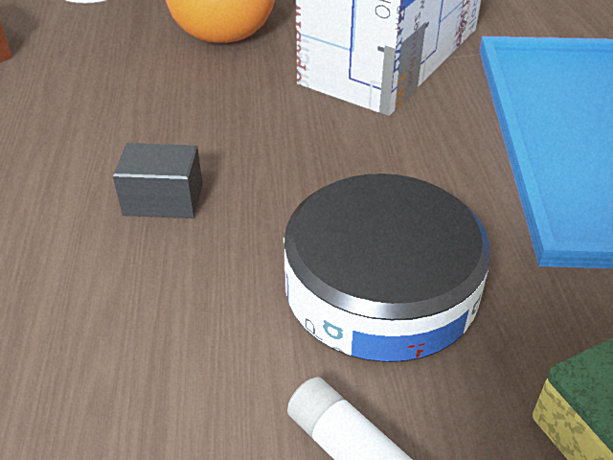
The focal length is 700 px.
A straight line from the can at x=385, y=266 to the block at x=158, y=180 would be 4.8 inches long.
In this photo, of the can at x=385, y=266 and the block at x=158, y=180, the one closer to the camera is the can.
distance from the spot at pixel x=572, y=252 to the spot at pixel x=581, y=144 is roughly 3.8 inches
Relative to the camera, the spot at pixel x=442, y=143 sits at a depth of 15.3 inches.
